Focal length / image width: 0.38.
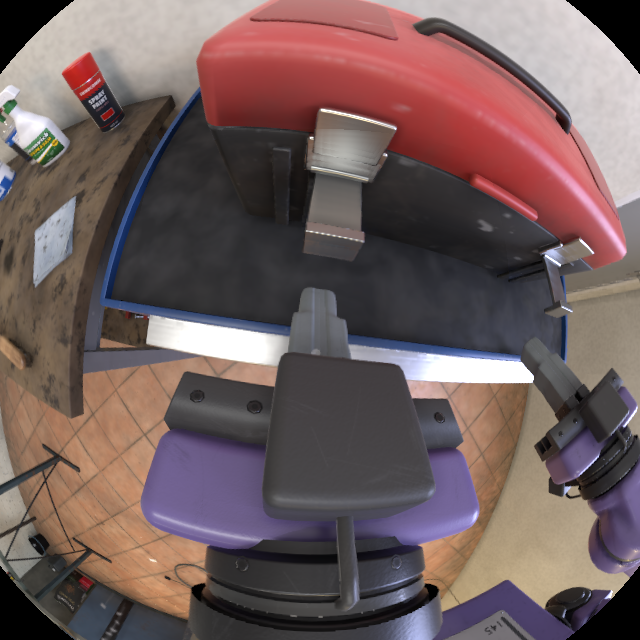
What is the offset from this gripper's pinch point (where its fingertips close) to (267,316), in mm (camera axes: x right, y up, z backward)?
(-45, -5, -59)

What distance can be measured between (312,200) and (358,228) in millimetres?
31

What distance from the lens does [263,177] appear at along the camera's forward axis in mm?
154

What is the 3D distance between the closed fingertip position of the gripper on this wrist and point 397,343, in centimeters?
10.3

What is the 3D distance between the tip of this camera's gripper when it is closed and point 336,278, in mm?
80

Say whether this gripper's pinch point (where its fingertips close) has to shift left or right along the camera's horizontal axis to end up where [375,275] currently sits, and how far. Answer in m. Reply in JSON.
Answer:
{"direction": "right", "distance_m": 0.058}

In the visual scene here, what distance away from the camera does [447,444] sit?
0.064m

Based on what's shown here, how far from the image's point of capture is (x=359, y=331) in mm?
227

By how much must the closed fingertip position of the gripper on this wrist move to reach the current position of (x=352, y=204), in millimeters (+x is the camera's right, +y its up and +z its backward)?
(22, 58, 29)

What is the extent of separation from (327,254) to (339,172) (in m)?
0.055

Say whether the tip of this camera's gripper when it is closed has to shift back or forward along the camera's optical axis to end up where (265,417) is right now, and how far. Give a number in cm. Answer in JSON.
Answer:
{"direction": "back", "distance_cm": 9.5}

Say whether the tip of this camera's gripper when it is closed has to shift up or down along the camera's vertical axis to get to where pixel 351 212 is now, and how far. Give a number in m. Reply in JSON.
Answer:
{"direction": "up", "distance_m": 0.052}

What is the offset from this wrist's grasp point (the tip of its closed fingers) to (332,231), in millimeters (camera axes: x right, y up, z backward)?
(9, 35, 44)

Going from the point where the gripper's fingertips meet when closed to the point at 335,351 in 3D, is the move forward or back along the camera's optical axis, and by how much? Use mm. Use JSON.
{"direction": "back", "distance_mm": 53}

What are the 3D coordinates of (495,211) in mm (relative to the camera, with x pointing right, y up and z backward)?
(132, 82, -137)

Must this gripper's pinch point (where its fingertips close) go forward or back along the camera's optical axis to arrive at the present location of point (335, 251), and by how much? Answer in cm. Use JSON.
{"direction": "back", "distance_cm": 3.1}

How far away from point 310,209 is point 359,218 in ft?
0.091

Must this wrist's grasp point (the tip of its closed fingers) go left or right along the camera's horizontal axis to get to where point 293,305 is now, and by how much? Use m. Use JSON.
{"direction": "left", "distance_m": 0.021}

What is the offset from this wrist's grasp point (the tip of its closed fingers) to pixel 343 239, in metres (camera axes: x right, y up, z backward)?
(0.014, 0.031, 0.043)

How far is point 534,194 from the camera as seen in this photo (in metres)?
0.102
